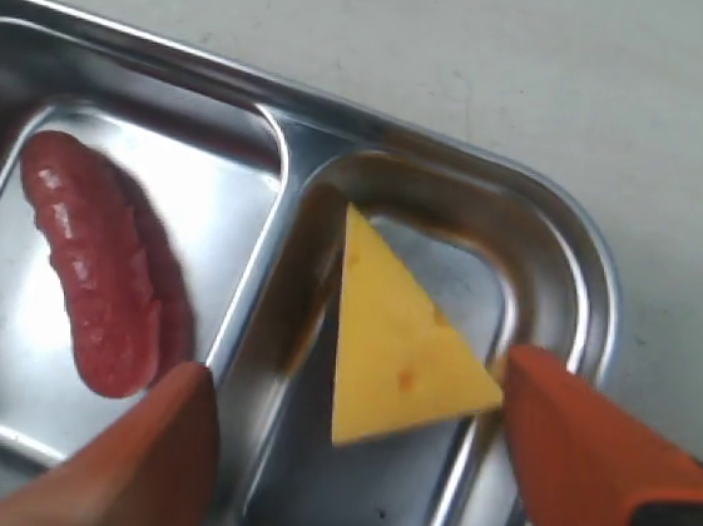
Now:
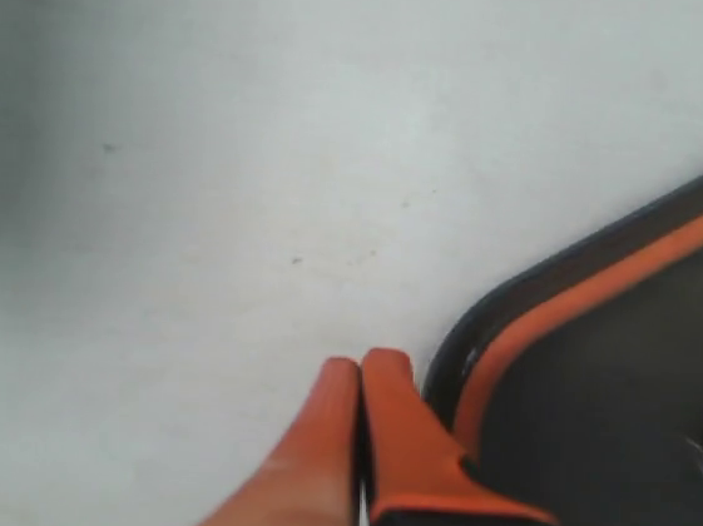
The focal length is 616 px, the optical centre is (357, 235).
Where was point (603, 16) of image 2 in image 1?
out of view
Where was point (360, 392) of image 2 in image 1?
on the gripper
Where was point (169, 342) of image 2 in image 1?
out of view
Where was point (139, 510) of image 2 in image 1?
out of view
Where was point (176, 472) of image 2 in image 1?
out of view
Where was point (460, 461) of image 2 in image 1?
on the gripper
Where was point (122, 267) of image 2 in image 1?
out of view
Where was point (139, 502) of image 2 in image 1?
out of view
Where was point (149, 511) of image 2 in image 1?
out of view
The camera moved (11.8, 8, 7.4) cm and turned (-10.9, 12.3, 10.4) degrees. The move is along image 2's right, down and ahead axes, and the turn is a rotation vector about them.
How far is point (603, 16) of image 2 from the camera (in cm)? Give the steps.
Same point in image 1: out of view, so can't triangulate
Depth by eye ≈ 15.6 cm
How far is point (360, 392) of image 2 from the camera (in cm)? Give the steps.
Same point in image 1: it moves with the camera, so can't triangulate
Depth by eye ≈ 10.0 cm
